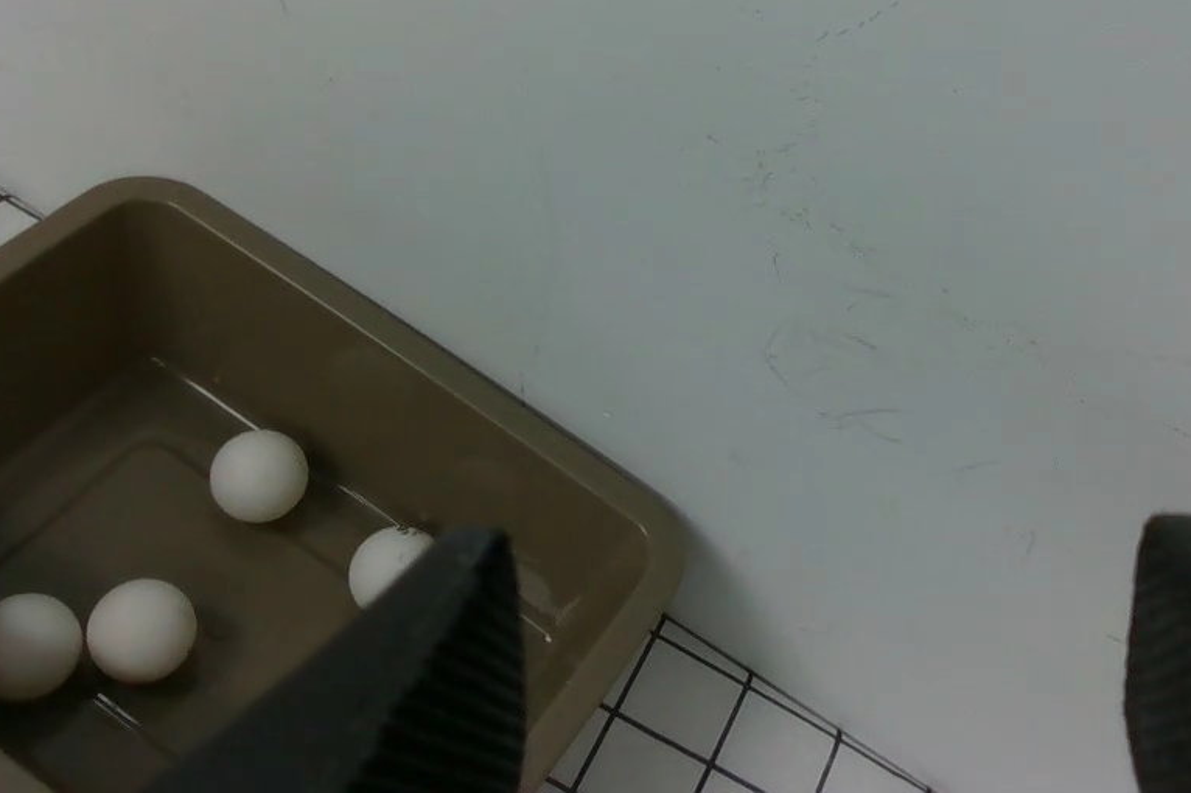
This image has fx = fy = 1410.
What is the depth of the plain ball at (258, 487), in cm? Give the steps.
Physical size ≈ 3.8 cm
Edge pixels: (258, 431), (258, 521)
Size in the image = 521 - 431 = 90 px
Distance from the camera = focal length × physical size / size in the image = 1410 × 3.8 / 90 = 59.5 cm
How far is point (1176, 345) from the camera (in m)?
0.42
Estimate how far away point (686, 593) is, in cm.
63.5
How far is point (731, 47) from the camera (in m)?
0.43
